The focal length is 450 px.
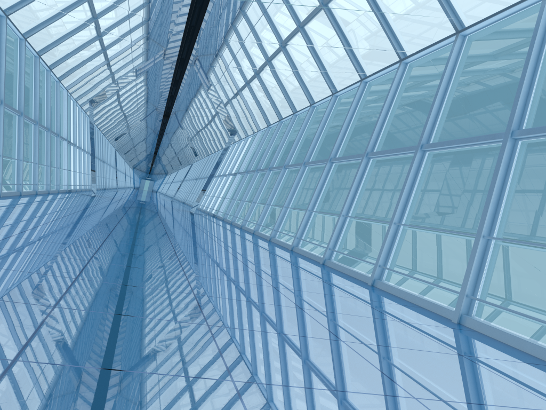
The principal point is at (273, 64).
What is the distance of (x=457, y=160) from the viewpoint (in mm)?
41144

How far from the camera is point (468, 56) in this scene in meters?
46.4

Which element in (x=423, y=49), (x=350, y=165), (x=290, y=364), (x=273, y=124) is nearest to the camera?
(x=290, y=364)

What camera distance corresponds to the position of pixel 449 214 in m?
38.8

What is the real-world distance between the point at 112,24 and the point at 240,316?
23.4ft

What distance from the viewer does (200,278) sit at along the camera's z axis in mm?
4838

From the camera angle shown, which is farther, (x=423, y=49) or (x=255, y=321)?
(x=423, y=49)

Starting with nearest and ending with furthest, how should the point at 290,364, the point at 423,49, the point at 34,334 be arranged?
the point at 34,334, the point at 290,364, the point at 423,49

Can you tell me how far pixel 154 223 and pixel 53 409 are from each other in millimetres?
10033

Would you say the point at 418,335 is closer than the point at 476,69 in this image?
Yes

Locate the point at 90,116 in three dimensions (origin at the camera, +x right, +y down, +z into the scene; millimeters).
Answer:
(-8967, 2548, 22167)

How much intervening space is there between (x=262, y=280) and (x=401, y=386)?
3081 mm

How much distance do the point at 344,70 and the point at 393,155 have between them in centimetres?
301

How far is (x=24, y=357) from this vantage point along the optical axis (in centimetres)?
206

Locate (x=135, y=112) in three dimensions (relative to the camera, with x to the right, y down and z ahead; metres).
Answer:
(-6.05, 2.11, 19.80)

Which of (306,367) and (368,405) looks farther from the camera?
(306,367)

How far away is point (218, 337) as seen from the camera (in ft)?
9.48

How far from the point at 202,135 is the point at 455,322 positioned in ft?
67.6

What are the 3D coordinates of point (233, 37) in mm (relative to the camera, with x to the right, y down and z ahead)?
(-734, -499, 8344)

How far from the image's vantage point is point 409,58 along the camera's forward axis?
9954mm

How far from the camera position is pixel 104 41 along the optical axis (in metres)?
10.8

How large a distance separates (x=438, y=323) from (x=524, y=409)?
90.0 inches

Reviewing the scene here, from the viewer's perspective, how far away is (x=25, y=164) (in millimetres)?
25160
